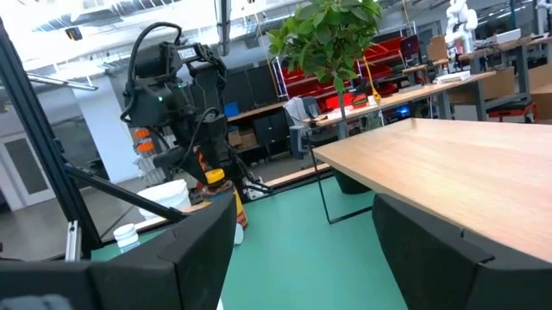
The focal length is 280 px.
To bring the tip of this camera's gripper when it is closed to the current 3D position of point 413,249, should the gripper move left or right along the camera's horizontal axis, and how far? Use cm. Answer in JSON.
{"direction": "right", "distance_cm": 2.8}

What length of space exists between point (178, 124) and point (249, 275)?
29.6 centimetres

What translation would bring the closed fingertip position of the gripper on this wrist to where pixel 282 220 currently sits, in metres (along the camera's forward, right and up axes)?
(0.474, 0.001, -0.116)

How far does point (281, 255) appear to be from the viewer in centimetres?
45.8

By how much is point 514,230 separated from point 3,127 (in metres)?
5.438

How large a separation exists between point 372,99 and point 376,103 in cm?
11.5

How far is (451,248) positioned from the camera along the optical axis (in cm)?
6.4

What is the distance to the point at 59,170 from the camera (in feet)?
1.987

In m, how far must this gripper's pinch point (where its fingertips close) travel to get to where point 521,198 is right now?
0.166

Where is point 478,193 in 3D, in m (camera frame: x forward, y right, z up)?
(0.201, 0.146, -0.027)

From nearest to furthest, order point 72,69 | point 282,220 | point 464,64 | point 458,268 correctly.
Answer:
1. point 458,268
2. point 282,220
3. point 464,64
4. point 72,69

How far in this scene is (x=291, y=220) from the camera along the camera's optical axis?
0.573 meters

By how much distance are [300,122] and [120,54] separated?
10.177ft

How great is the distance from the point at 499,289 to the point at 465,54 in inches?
140.50

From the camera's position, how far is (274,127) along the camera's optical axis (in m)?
3.807

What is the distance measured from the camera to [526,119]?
2901mm

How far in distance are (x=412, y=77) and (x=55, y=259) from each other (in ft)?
12.590

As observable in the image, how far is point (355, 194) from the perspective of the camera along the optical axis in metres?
0.606

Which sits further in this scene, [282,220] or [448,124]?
[282,220]

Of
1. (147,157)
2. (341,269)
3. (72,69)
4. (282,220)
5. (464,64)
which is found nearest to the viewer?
(341,269)

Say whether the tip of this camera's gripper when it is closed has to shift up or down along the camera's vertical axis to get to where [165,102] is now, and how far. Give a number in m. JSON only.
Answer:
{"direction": "up", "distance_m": 0.104}

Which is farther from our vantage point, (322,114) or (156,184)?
(322,114)

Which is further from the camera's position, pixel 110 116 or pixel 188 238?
pixel 110 116

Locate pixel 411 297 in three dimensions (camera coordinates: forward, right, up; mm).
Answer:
(81, 39, -42)

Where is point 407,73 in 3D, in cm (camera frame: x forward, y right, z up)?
(351.6, 165.2, 104.2)

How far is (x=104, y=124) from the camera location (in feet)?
14.976

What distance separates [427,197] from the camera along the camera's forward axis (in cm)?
21.6
